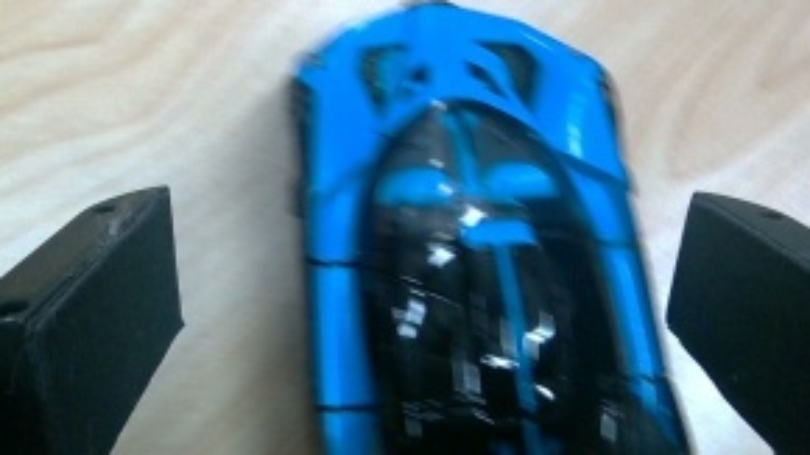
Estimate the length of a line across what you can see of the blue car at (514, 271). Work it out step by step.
Physical size ≈ 5.5 cm
Edge pixels: (308, 287), (640, 262)
Size in pixels = sqrt((640 - 308)^2 + (287 - 262)^2) = 333 px
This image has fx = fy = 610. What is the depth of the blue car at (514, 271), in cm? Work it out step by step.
Depth = focal length * physical size / size in pixels = 610 * 5.5 / 333 = 10.1 cm
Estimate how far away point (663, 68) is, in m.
0.157
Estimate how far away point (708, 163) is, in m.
0.148
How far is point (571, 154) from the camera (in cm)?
11.8
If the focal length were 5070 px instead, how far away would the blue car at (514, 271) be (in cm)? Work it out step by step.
Depth = focal length * physical size / size in pixels = 5070 * 5.5 / 333 = 83.7 cm
